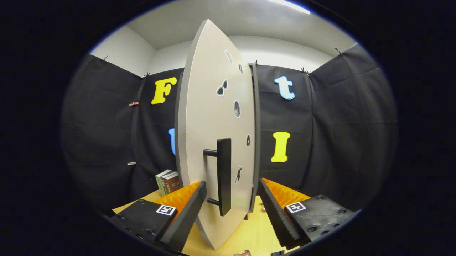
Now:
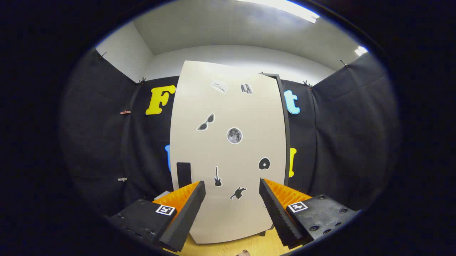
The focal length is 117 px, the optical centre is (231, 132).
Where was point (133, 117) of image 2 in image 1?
[140, 108]
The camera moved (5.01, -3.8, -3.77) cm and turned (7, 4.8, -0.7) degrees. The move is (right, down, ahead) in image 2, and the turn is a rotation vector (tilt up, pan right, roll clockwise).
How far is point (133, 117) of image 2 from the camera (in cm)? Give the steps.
In image 1: (140, 108)
Lens distortion: too large to triangulate
Depth by eye ≈ 95.0 cm
